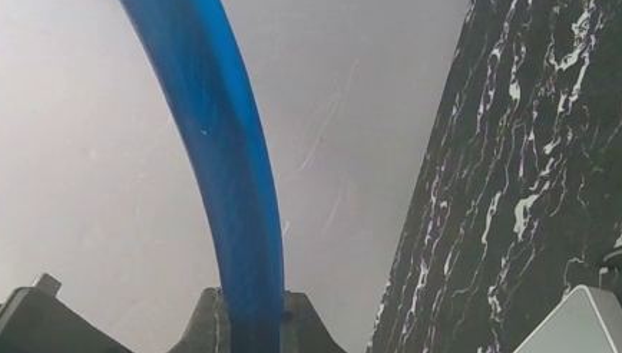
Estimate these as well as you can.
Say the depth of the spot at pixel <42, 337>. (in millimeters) 225 millimeters or so.
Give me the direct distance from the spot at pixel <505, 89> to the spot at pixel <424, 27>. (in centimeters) Estimated: 23.2 centimeters.
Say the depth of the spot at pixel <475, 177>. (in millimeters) I'd estimate 664 millimeters.
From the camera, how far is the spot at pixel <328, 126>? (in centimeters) Depth: 84.1 centimeters.
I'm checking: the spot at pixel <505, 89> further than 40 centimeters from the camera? yep
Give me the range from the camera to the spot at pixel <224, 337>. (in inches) It's roughly 4.1 inches from the lens.
